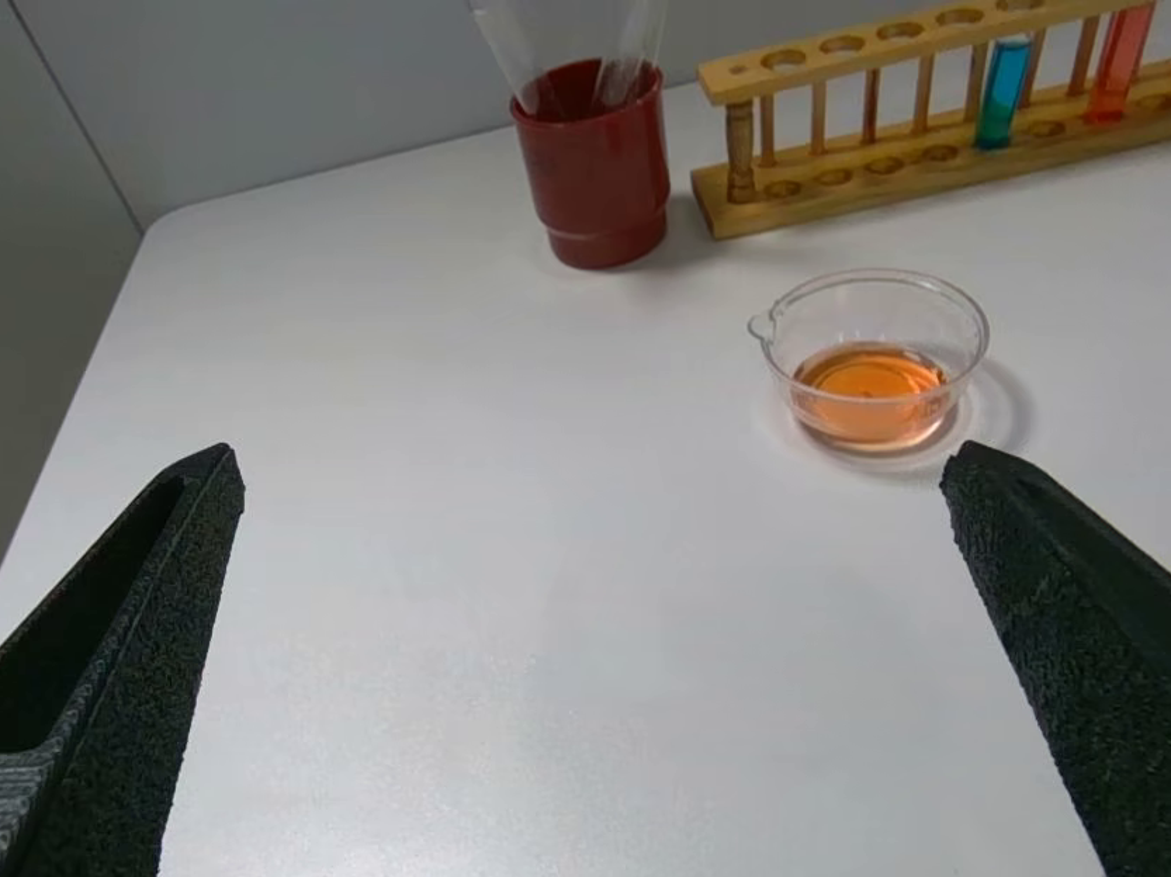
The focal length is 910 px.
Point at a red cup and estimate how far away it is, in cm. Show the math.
Pixel: (595, 152)
Edge pixels: (583, 61), (600, 267)
Apparent span = √((600 − 583)² + (267 − 61)²) = 207 px
Physical span ≈ 11.5 cm
Distance = focal length × physical span ÷ apparent span = 910 × 11.5 ÷ 207 = 50.6 cm
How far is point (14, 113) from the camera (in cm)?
65.6
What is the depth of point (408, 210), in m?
0.621
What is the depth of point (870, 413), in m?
0.357
